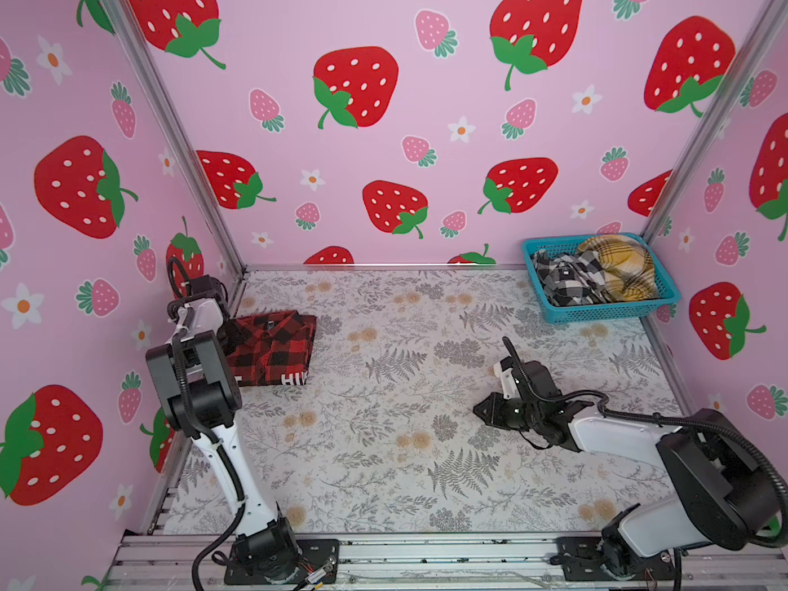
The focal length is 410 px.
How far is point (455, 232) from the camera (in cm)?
118.1
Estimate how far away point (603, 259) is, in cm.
111.0
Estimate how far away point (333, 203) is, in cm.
110.6
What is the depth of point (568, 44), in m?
0.817
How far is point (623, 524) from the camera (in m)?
0.642
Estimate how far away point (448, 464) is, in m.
0.870
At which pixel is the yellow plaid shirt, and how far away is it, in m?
(628, 271), 1.086 m
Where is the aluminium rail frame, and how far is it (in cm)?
(149, 577), 74.1 cm
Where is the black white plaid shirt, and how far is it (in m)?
(567, 279), 1.064 m
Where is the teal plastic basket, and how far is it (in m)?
(588, 277), 1.090 m
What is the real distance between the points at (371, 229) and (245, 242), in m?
0.373
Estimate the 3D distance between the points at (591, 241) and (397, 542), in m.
0.908
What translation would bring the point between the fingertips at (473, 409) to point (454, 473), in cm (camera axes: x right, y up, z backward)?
-4.8, -12.1, 5.3
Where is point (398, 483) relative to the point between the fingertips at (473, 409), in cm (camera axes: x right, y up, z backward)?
-16.2, -13.6, 6.6
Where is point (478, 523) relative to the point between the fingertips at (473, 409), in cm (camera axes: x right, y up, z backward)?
-0.6, -19.4, 11.2
